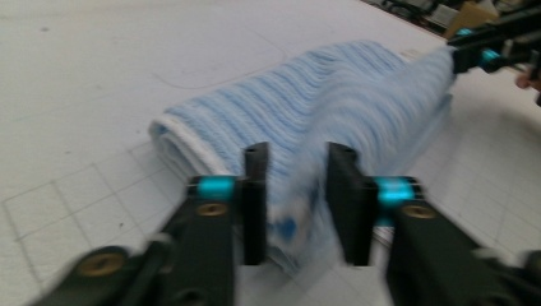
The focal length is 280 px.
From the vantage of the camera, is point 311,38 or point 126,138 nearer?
point 126,138

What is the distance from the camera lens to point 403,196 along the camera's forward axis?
0.244ft

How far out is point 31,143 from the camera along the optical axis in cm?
15.2

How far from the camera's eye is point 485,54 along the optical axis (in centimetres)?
23.5

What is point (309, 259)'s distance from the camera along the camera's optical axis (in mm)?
131

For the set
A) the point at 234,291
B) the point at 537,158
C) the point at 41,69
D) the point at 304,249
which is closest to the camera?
the point at 234,291

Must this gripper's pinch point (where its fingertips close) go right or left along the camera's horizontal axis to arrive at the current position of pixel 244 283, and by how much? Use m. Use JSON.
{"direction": "left", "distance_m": 0.022}

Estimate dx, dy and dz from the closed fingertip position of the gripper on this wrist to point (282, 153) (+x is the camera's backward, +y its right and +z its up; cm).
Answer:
(-5.8, -0.3, 0.6)

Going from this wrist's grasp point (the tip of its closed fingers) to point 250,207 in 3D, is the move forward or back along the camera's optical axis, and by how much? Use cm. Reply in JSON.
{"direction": "back", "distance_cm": 3.7}

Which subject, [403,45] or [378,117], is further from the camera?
[403,45]

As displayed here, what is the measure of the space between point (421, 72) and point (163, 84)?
20.7 cm

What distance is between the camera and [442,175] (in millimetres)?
208

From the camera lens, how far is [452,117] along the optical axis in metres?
0.283

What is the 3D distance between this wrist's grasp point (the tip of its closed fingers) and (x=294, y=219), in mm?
21

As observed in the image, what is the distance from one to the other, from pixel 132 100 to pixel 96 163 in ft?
0.202

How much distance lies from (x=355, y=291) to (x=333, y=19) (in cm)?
41.7

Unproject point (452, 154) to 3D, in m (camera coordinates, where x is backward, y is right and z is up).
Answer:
(-0.233, 0.155, -0.002)

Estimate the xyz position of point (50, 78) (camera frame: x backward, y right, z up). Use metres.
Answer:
(-0.194, -0.155, 0.052)

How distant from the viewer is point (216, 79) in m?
0.237

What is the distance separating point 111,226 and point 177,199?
0.106ft

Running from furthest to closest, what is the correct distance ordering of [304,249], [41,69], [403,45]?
1. [403,45]
2. [41,69]
3. [304,249]

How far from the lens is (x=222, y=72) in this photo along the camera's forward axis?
24.8 cm

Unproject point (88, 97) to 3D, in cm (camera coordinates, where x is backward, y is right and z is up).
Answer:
(-18.8, -12.4, 3.7)

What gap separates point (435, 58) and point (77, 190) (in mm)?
281

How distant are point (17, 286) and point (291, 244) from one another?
106 mm

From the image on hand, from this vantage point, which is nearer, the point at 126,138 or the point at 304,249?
the point at 304,249

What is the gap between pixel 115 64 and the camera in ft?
0.728
